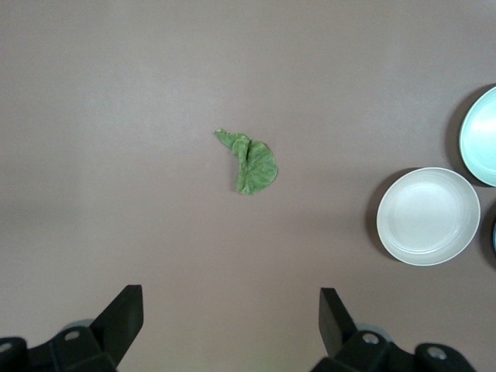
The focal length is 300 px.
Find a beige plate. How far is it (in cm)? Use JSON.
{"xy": [428, 215], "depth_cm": 59.7}
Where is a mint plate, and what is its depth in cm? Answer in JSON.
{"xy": [482, 136], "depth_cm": 56.9}
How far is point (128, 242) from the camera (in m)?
0.64
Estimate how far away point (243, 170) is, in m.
0.59
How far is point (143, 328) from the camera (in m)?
0.67
